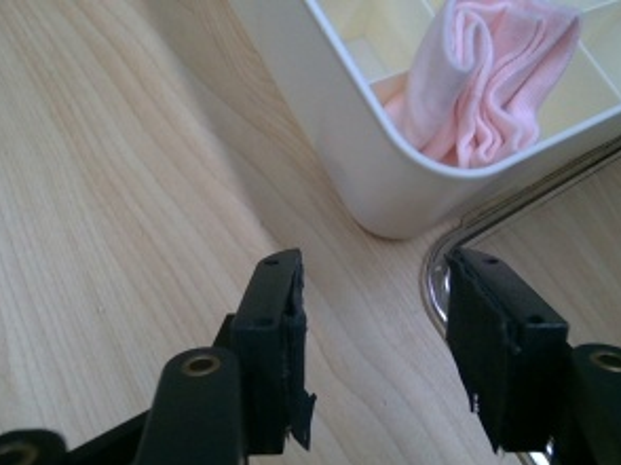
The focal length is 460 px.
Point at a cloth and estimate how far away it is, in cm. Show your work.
Pixel: (480, 81)
Edge pixels: (418, 49), (540, 101)
Span in pixels = sqrt((540 - 418)^2 + (101 - 49)^2) = 133 px
Actual span: about 4.9 cm
Distance = focal length * actual span / span in pixels = 460 * 4.9 / 133 = 16.9 cm
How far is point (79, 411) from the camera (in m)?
0.168
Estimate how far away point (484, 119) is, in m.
0.168
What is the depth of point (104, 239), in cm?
18.9
